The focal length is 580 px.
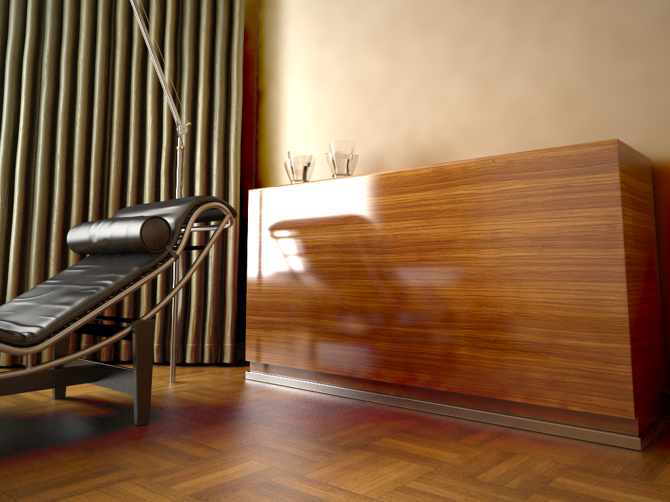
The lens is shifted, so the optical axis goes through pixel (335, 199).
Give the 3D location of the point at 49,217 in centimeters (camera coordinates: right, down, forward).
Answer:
(-157, 10, 317)

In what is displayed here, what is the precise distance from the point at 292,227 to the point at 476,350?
995 mm

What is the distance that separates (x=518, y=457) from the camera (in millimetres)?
1572

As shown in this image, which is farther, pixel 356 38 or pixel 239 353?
pixel 239 353

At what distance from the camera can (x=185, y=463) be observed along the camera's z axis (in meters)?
1.52

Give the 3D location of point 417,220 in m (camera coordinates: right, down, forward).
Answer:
(0.31, 0.08, 2.17)

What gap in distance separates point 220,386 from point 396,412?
859mm

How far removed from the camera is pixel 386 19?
9.58 ft

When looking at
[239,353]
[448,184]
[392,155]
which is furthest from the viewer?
[239,353]

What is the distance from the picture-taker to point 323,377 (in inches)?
95.6

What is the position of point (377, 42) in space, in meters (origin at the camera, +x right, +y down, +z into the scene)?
(0.21, -0.80, 2.94)

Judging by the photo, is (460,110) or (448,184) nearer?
(448,184)

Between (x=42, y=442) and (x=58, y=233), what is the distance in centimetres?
162

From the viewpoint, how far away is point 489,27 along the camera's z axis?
2535 mm

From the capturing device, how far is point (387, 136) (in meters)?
2.85

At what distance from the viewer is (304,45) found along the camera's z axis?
329 centimetres

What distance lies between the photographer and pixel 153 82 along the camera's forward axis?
129 inches

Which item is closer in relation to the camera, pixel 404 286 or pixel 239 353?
pixel 404 286

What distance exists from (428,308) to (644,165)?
89 cm

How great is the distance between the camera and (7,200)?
312 centimetres

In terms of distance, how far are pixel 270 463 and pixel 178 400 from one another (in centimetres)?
87

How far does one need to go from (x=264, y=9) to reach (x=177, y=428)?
100 inches

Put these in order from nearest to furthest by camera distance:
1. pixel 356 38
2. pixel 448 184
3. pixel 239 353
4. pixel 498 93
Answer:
pixel 448 184, pixel 498 93, pixel 356 38, pixel 239 353
